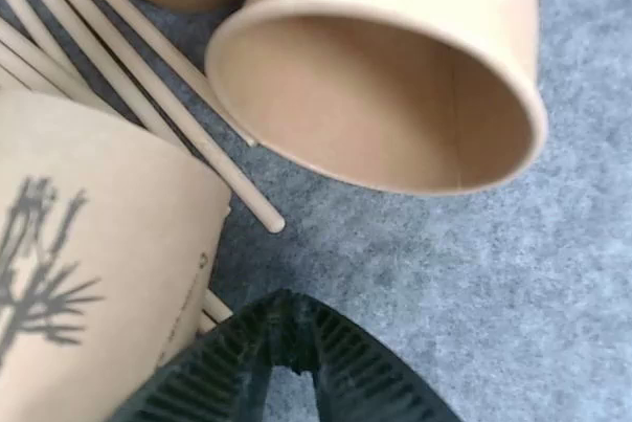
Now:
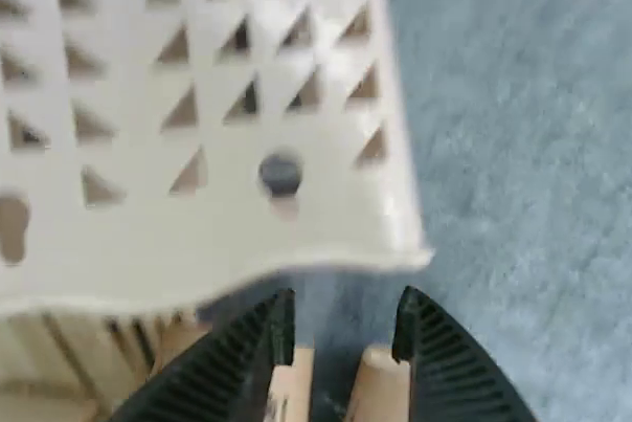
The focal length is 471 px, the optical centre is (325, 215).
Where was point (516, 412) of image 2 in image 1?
on the gripper
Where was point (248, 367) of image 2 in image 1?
on the gripper
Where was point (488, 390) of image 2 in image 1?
on the gripper
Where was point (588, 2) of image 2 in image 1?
out of view
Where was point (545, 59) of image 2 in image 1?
out of view
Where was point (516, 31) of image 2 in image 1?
out of view
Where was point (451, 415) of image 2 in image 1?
on the gripper
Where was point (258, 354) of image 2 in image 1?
on the gripper
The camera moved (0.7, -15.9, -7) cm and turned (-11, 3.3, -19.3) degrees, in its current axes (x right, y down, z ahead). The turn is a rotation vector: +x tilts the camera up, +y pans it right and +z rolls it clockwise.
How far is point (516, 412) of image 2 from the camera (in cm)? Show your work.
Match in image 1: it moves with the camera, so can't triangulate
Estimated depth ≈ 8.5 cm
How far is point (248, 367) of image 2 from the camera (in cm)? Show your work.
Match in image 1: it moves with the camera, so can't triangulate
Estimated depth ≈ 9.9 cm
